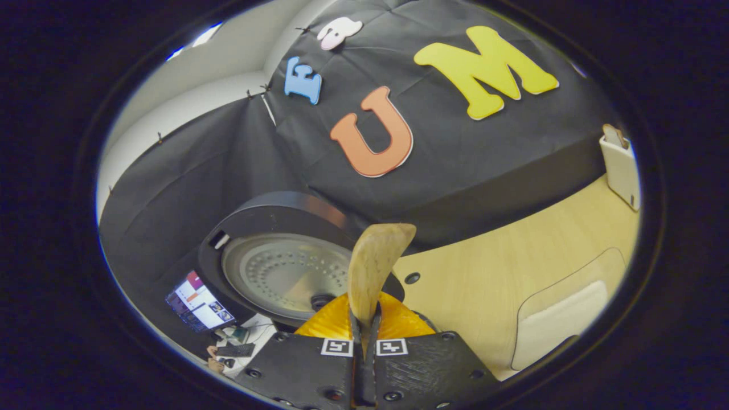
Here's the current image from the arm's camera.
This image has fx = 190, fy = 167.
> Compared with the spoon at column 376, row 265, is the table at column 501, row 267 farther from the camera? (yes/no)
yes
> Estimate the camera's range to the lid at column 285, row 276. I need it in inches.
~7.5 in
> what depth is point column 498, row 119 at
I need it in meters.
~0.334 m
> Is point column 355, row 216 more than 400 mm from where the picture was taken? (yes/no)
yes
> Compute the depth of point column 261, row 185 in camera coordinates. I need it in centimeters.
~77.8 cm
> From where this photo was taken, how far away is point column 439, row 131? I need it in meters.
~0.470 m
